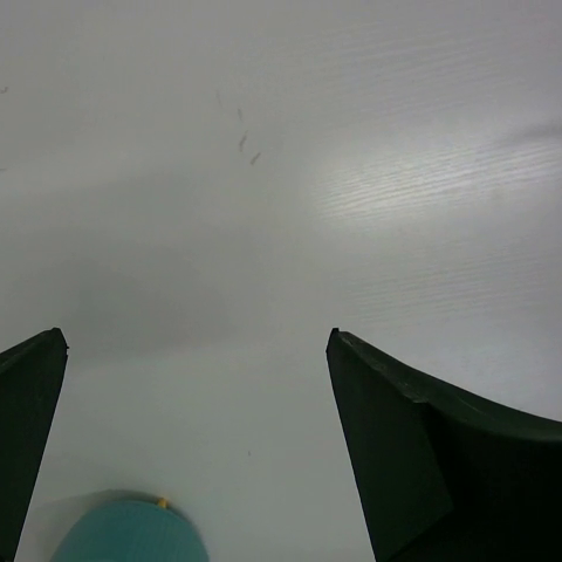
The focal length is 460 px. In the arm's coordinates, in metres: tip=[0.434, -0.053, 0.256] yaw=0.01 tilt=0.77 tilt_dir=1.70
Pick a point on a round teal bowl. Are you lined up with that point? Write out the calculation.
Round teal bowl: pixel (121, 532)
Going straight down, the gripper lands at: (238, 271)
Offset right in the picture ≈ -0.095 m
Offset up in the picture ≈ -0.211 m
Picture right, in the arm's axes = (cos(yaw), sin(yaw)) = (cos(0.01), sin(0.01)) = (1.000, 0.010)
Picture up, in the arm's axes = (-sin(yaw), cos(yaw)) = (-0.010, 1.000)
Move = offset right · picture right + offset up · picture up = -0.095 · (1.000, 0.010) + (-0.211) · (-0.010, 1.000) = (-0.093, -0.212) m
Target = tip + move = (0.434, -0.053) + (-0.093, -0.212) = (0.341, -0.265) m
Length of the move = √((-0.093)² + (-0.212)²) = 0.232 m
Lined up (within 0.02 m)? 0.232 ≥ 0.02, so no
